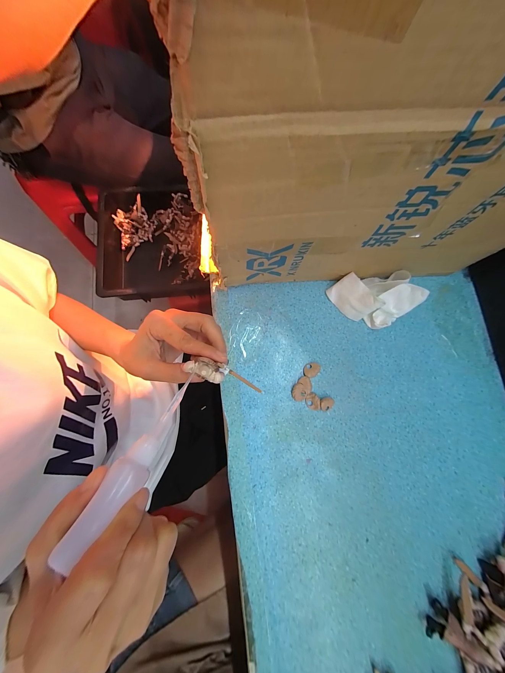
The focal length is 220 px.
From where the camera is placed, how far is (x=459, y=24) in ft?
0.31

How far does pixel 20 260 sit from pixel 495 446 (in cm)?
65.4

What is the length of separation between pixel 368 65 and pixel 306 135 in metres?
0.04

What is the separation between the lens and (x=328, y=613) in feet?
0.89

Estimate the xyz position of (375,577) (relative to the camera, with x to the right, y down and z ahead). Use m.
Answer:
(0.153, 0.301, 0.278)

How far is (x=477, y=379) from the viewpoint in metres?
0.33

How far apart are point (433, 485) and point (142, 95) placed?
1059 millimetres

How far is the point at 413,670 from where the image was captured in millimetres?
261

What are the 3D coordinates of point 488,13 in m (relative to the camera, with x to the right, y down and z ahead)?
(0.097, -0.133, 0.091)

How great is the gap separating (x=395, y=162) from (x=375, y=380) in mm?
264

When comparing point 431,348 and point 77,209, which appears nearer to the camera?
point 431,348

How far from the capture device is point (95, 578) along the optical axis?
0.10 meters

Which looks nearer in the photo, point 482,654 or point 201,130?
point 201,130

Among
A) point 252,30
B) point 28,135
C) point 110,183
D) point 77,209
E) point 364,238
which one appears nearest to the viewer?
point 252,30

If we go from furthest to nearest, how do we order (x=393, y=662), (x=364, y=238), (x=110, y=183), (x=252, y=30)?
1. (x=110, y=183)
2. (x=393, y=662)
3. (x=364, y=238)
4. (x=252, y=30)

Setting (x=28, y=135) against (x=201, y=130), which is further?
(x=28, y=135)

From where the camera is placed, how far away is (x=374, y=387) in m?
0.32

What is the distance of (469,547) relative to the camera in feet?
0.94

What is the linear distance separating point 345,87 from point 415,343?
0.33m

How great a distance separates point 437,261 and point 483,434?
25.1 cm

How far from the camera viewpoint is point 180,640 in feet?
1.35

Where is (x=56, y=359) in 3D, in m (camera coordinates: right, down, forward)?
(-0.203, 0.024, 0.231)

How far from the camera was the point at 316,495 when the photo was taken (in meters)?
0.29
